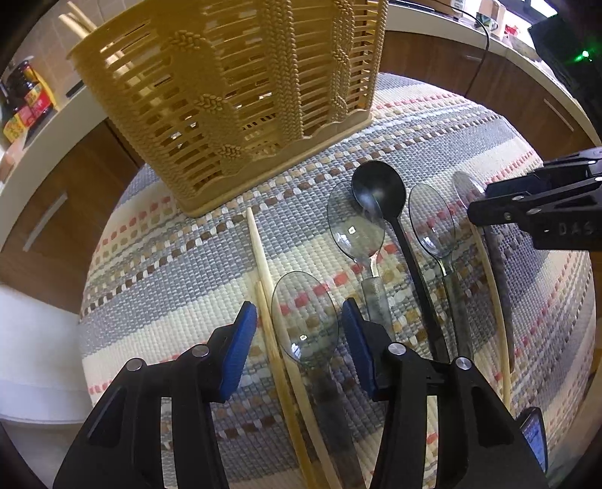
the surface at (388,67) behind the surface at (331,99) (depth)	6.5 inches
closer to camera (the surface at (275,352) vs the surface at (234,171))	the surface at (275,352)
depth to the surface at (321,89)	4.8 inches
the surface at (451,191) depth	6.0 inches
depth of the surface at (108,328)	5.1 inches
